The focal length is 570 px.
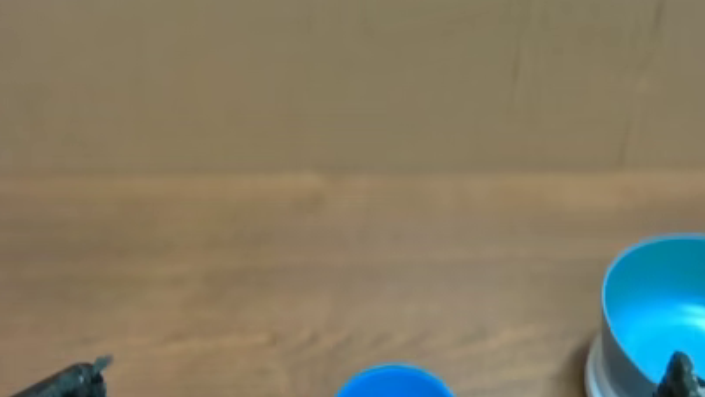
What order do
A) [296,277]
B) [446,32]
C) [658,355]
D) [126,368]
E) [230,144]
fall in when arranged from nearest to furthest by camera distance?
1. [658,355]
2. [126,368]
3. [296,277]
4. [446,32]
5. [230,144]

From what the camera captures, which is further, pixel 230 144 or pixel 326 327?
pixel 230 144

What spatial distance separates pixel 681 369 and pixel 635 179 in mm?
630

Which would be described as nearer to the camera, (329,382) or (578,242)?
(329,382)

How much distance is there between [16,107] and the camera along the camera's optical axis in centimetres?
65.3

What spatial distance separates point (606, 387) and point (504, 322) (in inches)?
4.34

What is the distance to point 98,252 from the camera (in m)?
0.58

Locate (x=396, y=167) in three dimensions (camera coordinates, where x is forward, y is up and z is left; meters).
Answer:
(0.684, 0.038, -0.054)

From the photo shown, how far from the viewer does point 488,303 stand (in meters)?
0.51

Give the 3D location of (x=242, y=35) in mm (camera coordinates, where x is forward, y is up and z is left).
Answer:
(598, 169, 114)

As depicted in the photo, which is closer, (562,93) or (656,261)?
(656,261)

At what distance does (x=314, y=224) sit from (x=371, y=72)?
0.17m

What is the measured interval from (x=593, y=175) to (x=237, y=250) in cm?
41.8

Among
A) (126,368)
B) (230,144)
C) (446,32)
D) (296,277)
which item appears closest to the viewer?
(126,368)

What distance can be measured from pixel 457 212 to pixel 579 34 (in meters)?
0.23

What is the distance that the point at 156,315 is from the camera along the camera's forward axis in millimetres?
513

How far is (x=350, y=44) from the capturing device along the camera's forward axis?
599 mm

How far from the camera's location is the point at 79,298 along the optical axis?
53.3 centimetres

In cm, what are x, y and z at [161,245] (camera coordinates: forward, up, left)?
(58.7, -4.8, 19.1)

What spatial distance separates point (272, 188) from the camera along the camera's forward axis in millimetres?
663

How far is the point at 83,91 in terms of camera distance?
0.64 m

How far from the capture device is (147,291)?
0.54 metres

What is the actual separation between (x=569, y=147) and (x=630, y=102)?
0.277 ft
